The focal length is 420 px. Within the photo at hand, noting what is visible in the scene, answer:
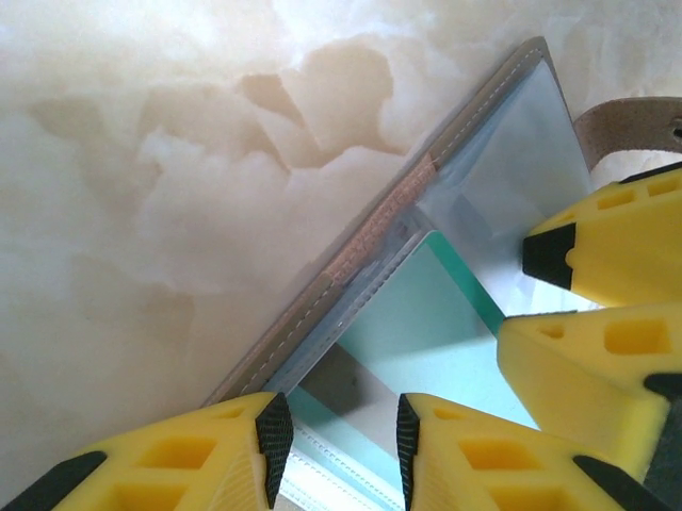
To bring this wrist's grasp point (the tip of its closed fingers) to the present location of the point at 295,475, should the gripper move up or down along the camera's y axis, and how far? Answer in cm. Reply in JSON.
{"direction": "down", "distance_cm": 1.9}

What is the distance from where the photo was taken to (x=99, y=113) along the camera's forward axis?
2.78 inches

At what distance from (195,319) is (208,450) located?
0.086ft

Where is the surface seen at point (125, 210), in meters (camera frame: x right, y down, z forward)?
(-0.038, -0.009, 0.075)

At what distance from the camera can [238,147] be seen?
0.085 meters

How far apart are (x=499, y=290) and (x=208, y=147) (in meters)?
0.101

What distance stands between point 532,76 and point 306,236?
0.309 feet

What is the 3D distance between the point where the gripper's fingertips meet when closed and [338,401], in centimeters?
0.7

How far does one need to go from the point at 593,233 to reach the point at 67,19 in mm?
136

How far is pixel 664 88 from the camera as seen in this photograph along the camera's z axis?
0.624ft

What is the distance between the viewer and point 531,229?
0.142m

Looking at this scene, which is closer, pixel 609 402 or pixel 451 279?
pixel 609 402

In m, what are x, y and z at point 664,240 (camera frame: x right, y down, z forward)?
(0.091, -0.005, 0.114)

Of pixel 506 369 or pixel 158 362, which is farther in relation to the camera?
pixel 506 369

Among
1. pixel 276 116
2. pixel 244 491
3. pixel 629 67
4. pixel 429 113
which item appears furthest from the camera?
pixel 629 67

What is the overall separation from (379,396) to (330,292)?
0.030 meters

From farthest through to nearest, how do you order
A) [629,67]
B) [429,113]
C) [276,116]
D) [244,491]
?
[629,67] > [429,113] > [276,116] > [244,491]

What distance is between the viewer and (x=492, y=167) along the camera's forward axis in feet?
0.419

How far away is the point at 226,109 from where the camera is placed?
3.25 inches

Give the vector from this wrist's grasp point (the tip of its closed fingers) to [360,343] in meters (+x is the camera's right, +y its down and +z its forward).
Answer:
(0.006, -0.014, 0.007)

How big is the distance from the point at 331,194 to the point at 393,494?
0.084 metres

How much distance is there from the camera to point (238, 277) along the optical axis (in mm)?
89

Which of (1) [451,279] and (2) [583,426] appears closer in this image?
(2) [583,426]

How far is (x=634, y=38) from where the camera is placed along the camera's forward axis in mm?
168

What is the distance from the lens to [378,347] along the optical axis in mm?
104

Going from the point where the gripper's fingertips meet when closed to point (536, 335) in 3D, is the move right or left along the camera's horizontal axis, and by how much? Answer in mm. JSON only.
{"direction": "right", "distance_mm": 43}

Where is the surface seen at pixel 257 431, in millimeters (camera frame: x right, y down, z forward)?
(-14, 31, 75)
